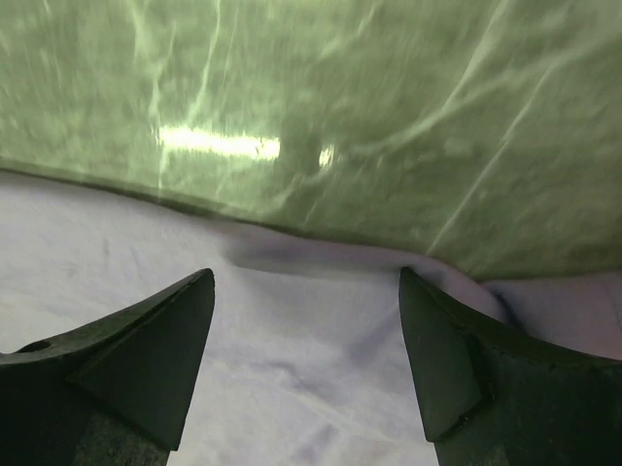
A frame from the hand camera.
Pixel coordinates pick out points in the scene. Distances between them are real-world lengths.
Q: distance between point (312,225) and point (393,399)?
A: 10.1cm.
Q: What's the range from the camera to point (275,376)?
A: 20.0cm.
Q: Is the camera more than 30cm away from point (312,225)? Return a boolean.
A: False
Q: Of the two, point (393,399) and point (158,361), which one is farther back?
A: Point (393,399).
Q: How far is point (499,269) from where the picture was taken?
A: 13.8cm.
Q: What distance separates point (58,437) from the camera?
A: 6.5cm.
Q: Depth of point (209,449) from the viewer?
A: 25.9cm.
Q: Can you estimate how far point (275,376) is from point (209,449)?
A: 10.8cm.
